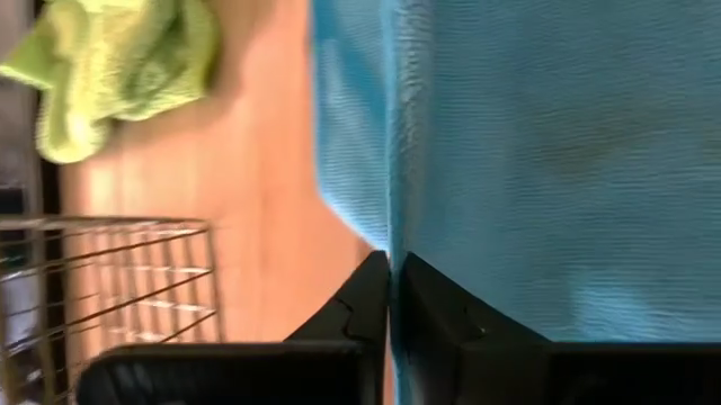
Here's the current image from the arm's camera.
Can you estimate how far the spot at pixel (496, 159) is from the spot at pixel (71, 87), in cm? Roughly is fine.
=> 34
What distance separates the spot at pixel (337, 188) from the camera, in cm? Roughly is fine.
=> 20
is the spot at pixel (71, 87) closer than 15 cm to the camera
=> No
